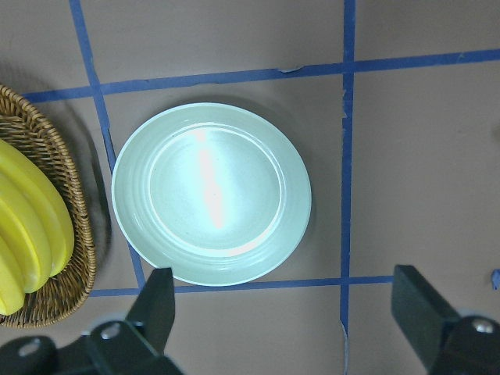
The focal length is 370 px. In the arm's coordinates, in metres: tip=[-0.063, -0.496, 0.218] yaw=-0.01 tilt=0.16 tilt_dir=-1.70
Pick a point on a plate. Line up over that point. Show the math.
Plate: pixel (211, 187)
Going straight down, the gripper lands at: (276, 151)
Gap right in the image ≈ -0.067 m
Gap up in the image ≈ -0.041 m
Image right, in the arm's axes = (cos(yaw), sin(yaw)) = (cos(-0.01), sin(-0.01)) = (1.000, -0.010)
Image up, in the arm's axes = (-sin(yaw), cos(yaw)) = (0.010, 1.000)
Move = gap right × image right + gap up × image up = -0.067 × (1.000, -0.010) + (-0.041) × (0.010, 1.000) = (-0.067, -0.040) m
New position = tip + move = (-0.063, -0.496) + (-0.067, -0.040) = (-0.130, -0.536) m
Distance to move = √((-0.067)² + (-0.040)²) = 0.078 m
Lined up already (within 0.02 m)? 0.078 ≥ 0.02, so no
